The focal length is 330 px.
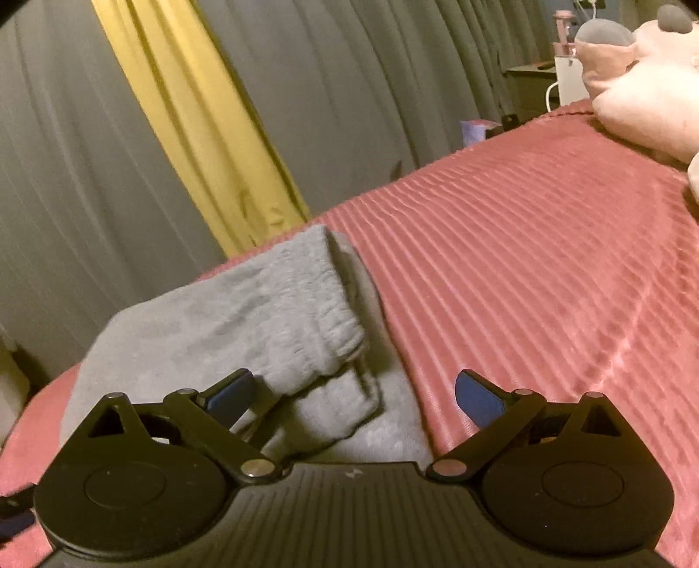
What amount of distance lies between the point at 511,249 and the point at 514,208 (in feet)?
0.245

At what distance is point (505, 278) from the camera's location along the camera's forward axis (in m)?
0.248

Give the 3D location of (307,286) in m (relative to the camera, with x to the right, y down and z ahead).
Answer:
(-0.029, -0.007, 0.210)

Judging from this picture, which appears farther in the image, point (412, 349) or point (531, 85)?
point (531, 85)

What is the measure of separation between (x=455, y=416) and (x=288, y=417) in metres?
0.100

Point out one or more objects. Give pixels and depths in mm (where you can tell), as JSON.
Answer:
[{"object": "pale plush toy", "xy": [646, 83]}, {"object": "pants", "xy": [227, 323], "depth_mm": 247}]

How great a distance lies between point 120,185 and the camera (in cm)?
88.2

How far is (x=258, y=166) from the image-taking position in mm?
1021

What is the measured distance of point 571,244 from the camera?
0.788ft

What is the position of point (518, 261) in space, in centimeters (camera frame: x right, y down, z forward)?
(14.5, -3.1, 25.5)

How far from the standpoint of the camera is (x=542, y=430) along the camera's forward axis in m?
0.076

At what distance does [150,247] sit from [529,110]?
1.752 metres

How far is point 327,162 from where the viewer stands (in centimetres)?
112.8

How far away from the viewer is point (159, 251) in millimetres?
1046

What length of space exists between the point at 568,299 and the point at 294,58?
1110mm

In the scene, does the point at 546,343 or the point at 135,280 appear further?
the point at 135,280

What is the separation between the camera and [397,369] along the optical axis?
0.660ft
